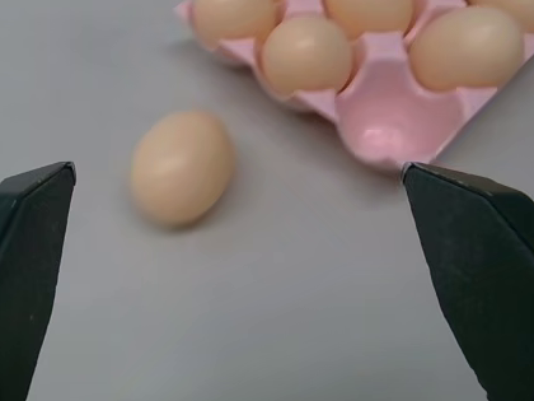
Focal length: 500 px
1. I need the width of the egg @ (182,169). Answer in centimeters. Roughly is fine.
5 cm
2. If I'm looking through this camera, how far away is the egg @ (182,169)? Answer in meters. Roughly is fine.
0.18 m
